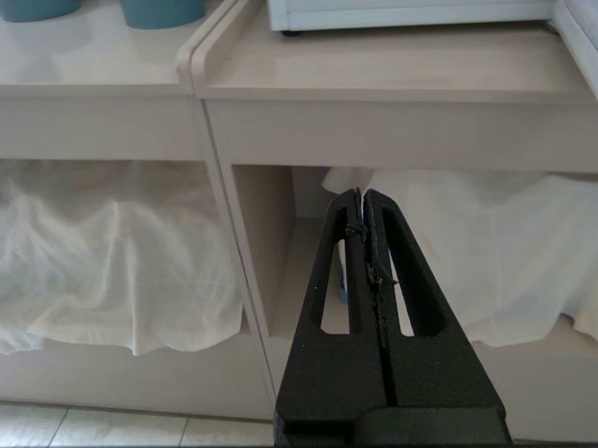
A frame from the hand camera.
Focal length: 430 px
**Question:** Need to know how much deeper the point at <111, 433> is than the point at <546, 317>.
**Answer:** 347mm.

**Question:** Need to know how much deeper the point at <12, 401> is than the point at <415, 142>.
**Answer:** 664mm.

**Question:** Need to know how much deeper the point at <524, 267> is than the point at <444, 157>.
**Answer:** 192mm.

